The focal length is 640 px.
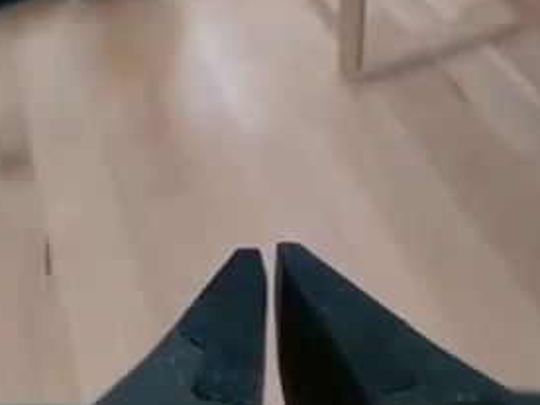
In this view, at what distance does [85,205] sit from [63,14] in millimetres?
213

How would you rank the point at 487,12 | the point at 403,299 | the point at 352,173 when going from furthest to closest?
1. the point at 487,12
2. the point at 352,173
3. the point at 403,299

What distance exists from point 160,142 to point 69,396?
0.576ft

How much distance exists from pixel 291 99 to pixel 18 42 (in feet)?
0.79

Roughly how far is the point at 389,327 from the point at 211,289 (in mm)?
24

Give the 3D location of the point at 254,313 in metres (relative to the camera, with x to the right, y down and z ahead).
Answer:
(-0.002, 0.014, 0.080)

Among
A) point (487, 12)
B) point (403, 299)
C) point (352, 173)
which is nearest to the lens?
point (403, 299)

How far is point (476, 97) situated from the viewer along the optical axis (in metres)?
0.43

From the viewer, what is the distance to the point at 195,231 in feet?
1.25

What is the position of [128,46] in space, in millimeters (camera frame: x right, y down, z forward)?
(-112, -123, 490)

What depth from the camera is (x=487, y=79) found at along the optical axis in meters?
0.44

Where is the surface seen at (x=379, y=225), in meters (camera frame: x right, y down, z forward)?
(0.062, 0.012, 0.373)

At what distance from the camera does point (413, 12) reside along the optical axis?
48.3 cm

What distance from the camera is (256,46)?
1.565ft

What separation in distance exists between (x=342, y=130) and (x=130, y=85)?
0.528 ft

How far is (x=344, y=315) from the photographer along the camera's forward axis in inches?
3.16

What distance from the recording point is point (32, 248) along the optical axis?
38.0cm

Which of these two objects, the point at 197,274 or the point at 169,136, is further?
the point at 169,136

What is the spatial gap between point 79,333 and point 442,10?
34.4cm

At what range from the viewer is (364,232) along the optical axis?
371 mm

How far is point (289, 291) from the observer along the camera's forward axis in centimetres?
9.2

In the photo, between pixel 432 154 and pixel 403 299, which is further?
pixel 432 154
